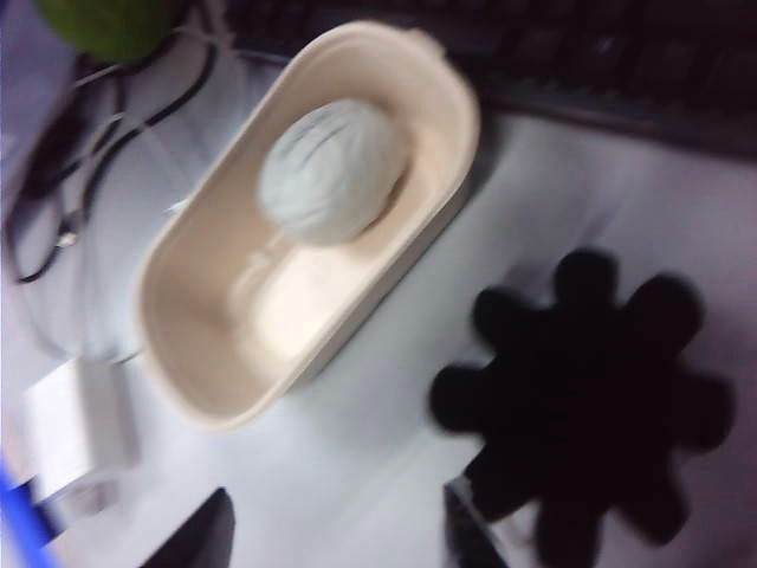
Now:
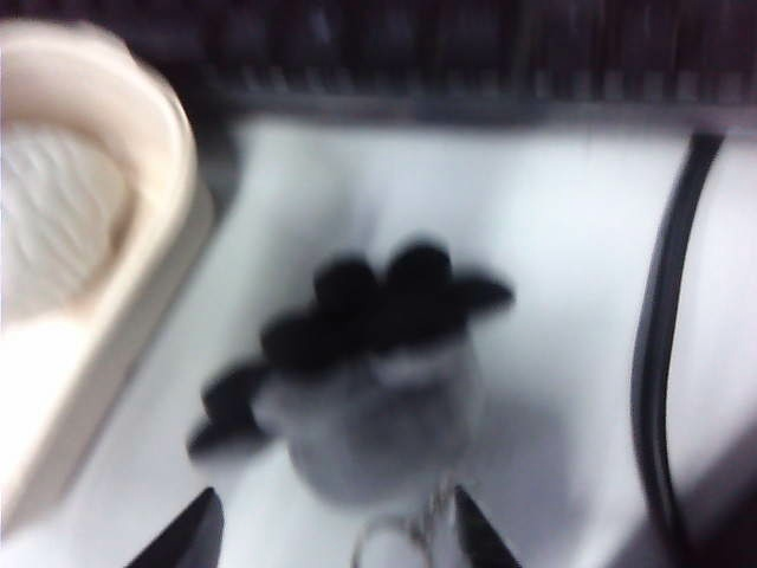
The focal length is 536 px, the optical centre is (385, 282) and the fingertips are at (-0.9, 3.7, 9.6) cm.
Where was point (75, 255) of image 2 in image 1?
[366, 205]
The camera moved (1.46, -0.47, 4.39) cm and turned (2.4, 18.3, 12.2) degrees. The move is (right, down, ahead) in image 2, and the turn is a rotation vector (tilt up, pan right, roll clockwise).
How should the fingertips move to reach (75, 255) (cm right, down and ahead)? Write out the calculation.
In image 1: (366, 205)
Lens distortion: small
Without the rotation = (366, 205) rotated by (-2.4, -18.3, -12.2) degrees = (173, 248)
Parallax in x = 173 − 75 = 98 px
Pixels from centre = 173 − 385 = -212 px
Depth = (focal length × move right − pixels from centre × move ahead) / parallax = (536 × 1.46 − (-212) × 4.39) / 98 = (782.56 − (-930.68)) / 98 = 1713.24 / 98 = 17.5 cm
Right of the camera = (x − centre x) × depth / focal length = (75 − 385) × 17.5 / 536 = -10.1 cm
Down from the camera = (y − centre y) × depth / focal length = (255 − 282) × 17.5 / 536 = -0.9 cm
From the fingertips = (right, down, depth) − fingertips = (-10.1, -0.9, 17.5) − (-0.9, 3.7, 9.6) = (-9.2, -4.6, 7.9) cm
Between the fingers? no
